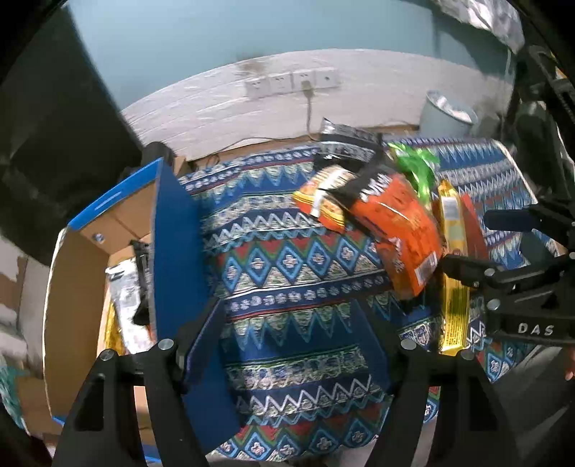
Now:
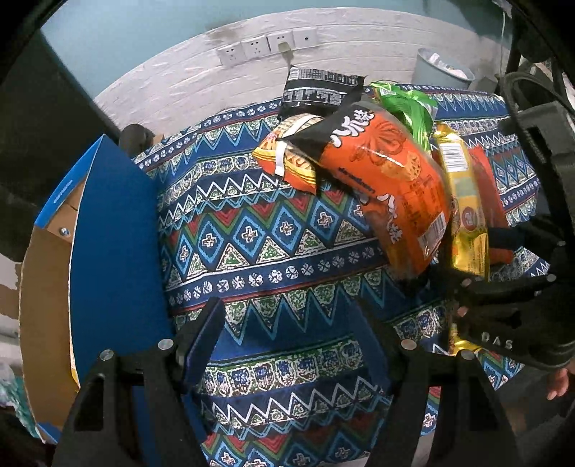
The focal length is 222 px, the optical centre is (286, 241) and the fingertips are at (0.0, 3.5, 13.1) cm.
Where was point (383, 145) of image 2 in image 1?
[396, 203]
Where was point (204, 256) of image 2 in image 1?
[253, 276]
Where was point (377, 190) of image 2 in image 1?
[388, 234]
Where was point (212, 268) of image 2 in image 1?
[260, 285]
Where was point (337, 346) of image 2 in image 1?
[354, 349]
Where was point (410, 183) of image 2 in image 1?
[412, 231]
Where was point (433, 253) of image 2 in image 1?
[426, 282]
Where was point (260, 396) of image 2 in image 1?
[294, 388]
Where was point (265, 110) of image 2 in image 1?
[300, 156]
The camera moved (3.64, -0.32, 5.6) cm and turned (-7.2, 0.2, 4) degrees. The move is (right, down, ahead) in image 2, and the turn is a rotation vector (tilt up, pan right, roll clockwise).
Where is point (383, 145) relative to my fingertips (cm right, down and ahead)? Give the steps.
Same point in image 1: (396, 203)
Lens distortion: too large to triangulate
Depth ~ 12.3 cm
Right of the camera ~ 6.3 cm
Down from the camera ~ -6.2 cm
Offset = (right, down, depth) - fingertips = (6.3, -6.2, 12.3) - (0.0, 3.5, 13.1) = (6.3, -9.7, -0.8) cm
Between the fingers? no
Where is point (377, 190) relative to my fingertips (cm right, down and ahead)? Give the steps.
Same point in image 1: (388, 234)
Lens distortion: too large to triangulate
Depth ~ 13.8 cm
Right of the camera ~ 6.2 cm
Down from the camera ~ -3.5 cm
Offset = (right, down, depth) - fingertips = (6.2, -3.5, 13.8) - (0.0, 3.5, 13.1) = (6.2, -7.0, 0.7) cm
Between the fingers? no
